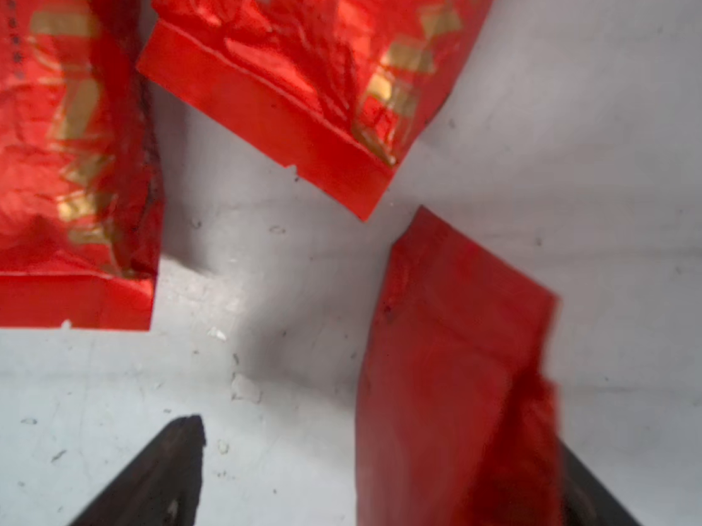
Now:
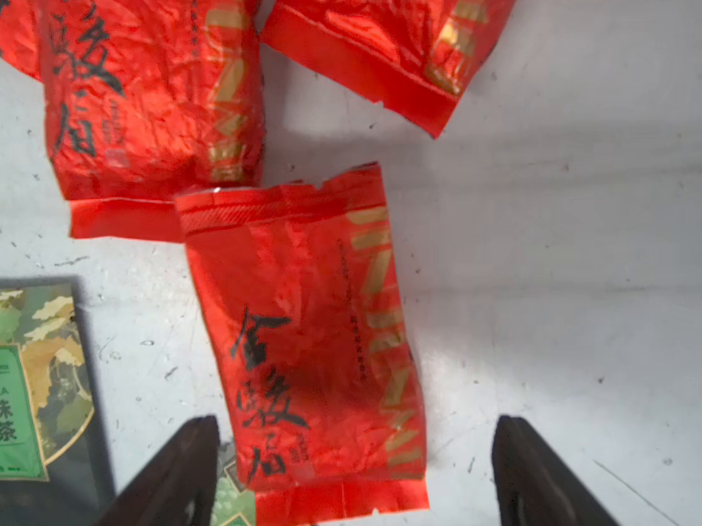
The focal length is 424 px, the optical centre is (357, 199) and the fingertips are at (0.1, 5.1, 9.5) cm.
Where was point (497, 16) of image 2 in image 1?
[449, 61]
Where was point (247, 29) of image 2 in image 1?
[100, 40]
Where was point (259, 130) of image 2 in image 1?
[142, 171]
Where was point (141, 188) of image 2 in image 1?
out of view
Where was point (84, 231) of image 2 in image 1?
out of view
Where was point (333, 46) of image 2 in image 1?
[235, 84]
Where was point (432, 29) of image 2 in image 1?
[357, 78]
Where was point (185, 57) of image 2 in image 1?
[8, 82]
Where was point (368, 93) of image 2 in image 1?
[277, 154]
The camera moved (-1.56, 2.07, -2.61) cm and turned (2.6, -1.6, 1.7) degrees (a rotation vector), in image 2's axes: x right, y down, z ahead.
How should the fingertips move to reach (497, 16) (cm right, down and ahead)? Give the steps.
Match in image 1: (449, 61)
Lens distortion: small
With the camera's turn undone = (449, 61) rotated by (-2.6, 1.6, -1.7) degrees = (456, 78)
Shift in y = 78 - 16 = 62 px
Pixels from centre = 78 - 199 = -121 px
Depth = (focal length * move down - pixels from centre * move ahead) / shift = (424 * 2.07 - (-121) * (-2.61)) / 62 = (877.68 - 315.81) / 62 = 561.87 / 62 = 9.1 cm
Right of the camera: about 3.0 cm
Down from the camera: about -3.7 cm
From the fingertips = (right, down, depth) - fingertips = (3.0, -3.7, 9.1) - (0.1, 5.1, 9.5) = (2.9, -8.8, -0.4) cm
Would closing now pinch that exact spot? no
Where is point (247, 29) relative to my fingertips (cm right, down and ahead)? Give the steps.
Match in image 1: (100, 40)
Lens distortion: small
With the camera's turn undone = (100, 40) rotated by (-2.6, 1.6, -1.7) degrees = (116, 71)
Shift in x = 116 - 247 = -131 px
Pixels from centre = 116 - 357 = -241 px
Depth = (focal length * move right - pixels from centre * move ahead) / shift = (424 * (-1.56) - (-241) * (-2.61)) / (-131) = (-661.44 - 629.01) / (-131) = -1290.45 / (-131) = 9.9 cm
Right of the camera: about -2.5 cm
Down from the camera: about -3.7 cm
From the fingertips = (right, down, depth) - fingertips = (-2.5, -3.7, 9.9) - (0.1, 5.1, 9.5) = (-2.6, -8.8, 0.4) cm
Would closing now pinch that exact spot? no
